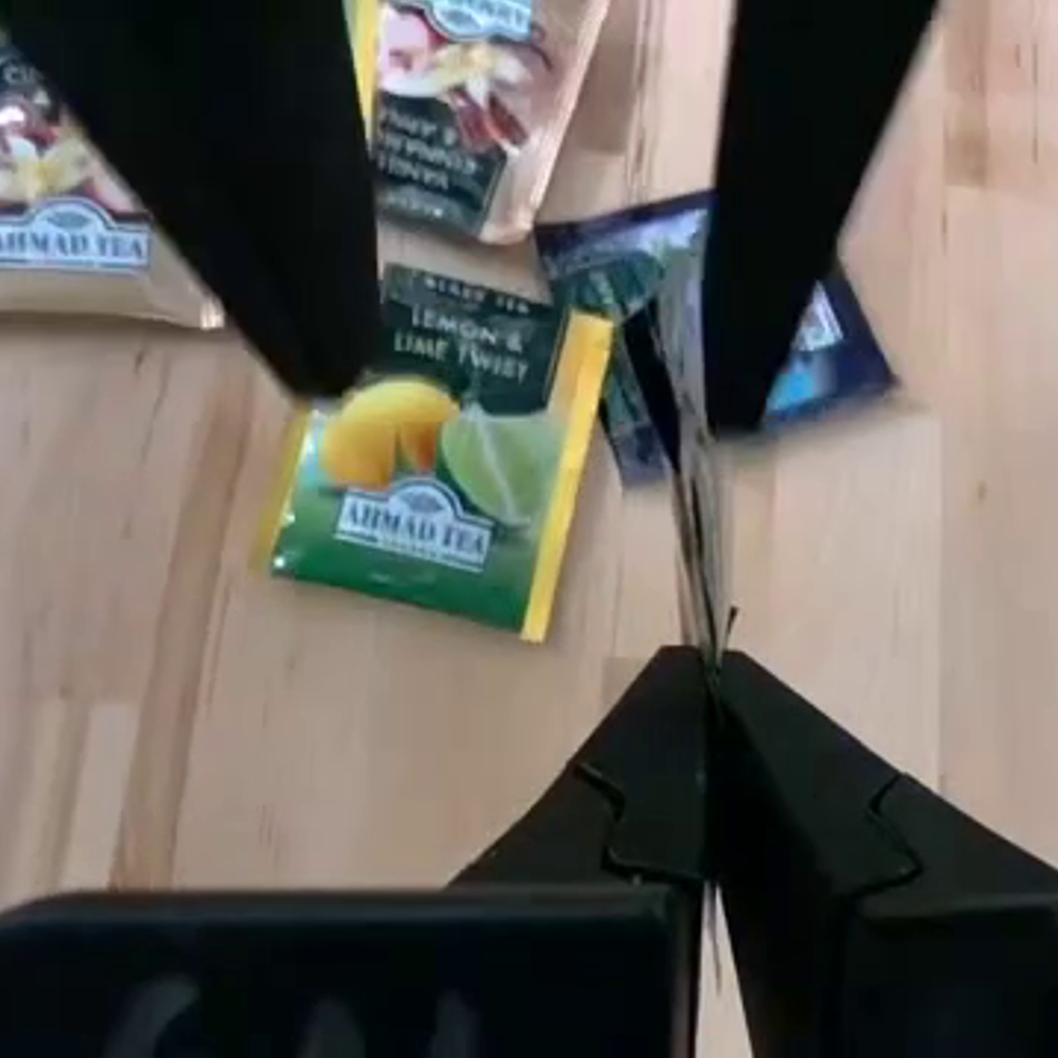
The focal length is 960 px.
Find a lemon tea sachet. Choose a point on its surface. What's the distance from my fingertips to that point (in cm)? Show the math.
Where the fingertips would meet: at (720, 703), depth ≈ 11.0 cm
Lemon tea sachet: at (431, 467), depth ≈ 21.0 cm
Forward = object depth - fingertip depth = 21.0 - 11.0 = 10.0 cm
Right of the fingertips ≈ -5.4 cm
Down from the fingertips ≈ -3.4 cm
Straight-line distance = √(forward² + right² + down²) = √(10.0² + (-5.4)² + (-3.4)²) = 11.9 cm
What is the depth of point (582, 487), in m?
0.220
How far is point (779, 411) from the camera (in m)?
0.229
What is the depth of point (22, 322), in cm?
20.3
